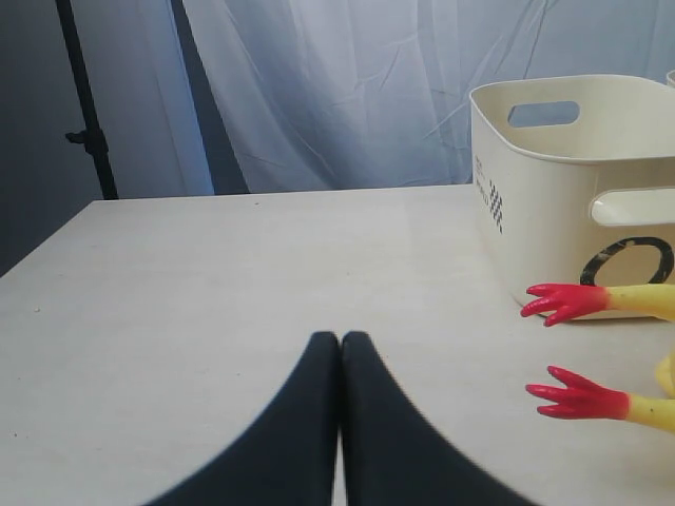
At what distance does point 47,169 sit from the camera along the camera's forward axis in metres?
1.02

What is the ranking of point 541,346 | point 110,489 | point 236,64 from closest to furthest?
point 110,489, point 541,346, point 236,64

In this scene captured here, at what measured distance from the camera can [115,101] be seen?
1033 mm

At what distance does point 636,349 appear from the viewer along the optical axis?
0.39m

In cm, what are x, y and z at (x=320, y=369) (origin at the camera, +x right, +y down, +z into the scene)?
(-0.3, 2.6, 9.6)

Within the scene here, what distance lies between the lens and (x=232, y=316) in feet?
1.54

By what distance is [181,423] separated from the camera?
0.36 metres

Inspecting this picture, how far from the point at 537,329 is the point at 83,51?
72.7cm

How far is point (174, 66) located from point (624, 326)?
0.86 meters

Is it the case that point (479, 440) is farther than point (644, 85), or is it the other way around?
point (644, 85)

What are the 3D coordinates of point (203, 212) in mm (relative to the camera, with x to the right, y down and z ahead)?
(-174, -22, 677)

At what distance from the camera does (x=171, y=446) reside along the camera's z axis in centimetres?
34.9

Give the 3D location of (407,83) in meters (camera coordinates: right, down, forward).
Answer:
(0.108, -0.220, 0.785)

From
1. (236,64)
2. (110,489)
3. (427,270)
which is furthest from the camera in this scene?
(236,64)

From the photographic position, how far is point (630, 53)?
729 millimetres

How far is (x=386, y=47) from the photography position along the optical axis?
765 millimetres

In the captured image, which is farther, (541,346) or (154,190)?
(154,190)

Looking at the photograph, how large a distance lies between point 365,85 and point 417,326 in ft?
1.57

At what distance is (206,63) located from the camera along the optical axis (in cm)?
91.5

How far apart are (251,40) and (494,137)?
55.1 cm

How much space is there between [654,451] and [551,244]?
144 mm

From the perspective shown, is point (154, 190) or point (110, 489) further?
point (154, 190)

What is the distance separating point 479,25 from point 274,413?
74.8 centimetres
